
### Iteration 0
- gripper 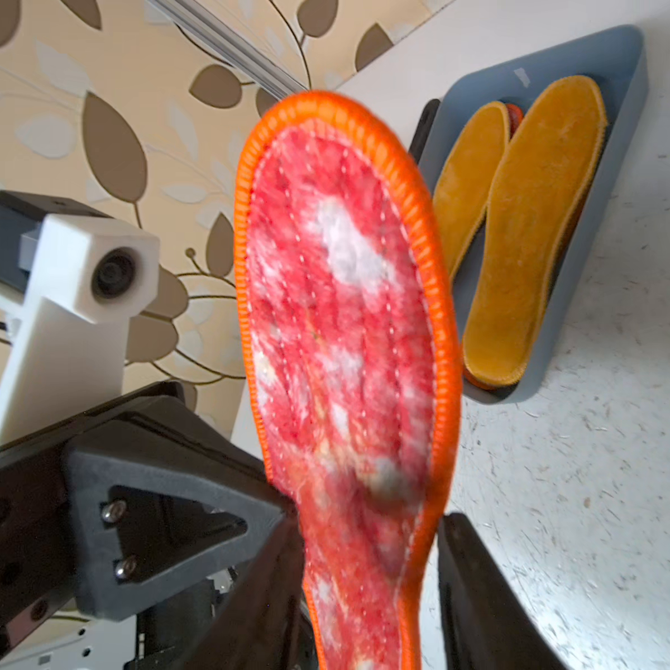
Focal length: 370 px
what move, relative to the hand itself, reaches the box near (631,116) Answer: The move is 18.8 centimeters to the right, 9.4 centimeters up and 23.9 centimeters forward.

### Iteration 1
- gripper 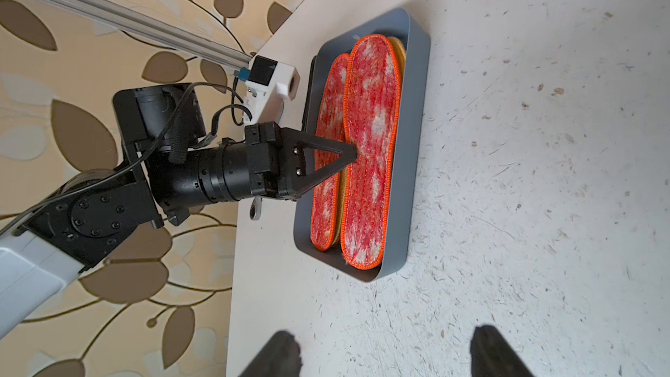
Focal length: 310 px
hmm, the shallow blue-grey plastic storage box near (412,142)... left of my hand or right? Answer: Right, as far as I can tell.
